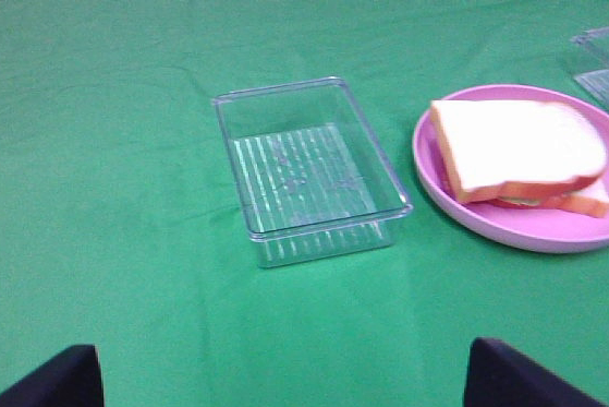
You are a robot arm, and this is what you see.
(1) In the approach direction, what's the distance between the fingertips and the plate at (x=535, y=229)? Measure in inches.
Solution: Looks like 13.1 inches.
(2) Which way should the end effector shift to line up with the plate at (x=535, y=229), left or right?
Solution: From what I can see, right.
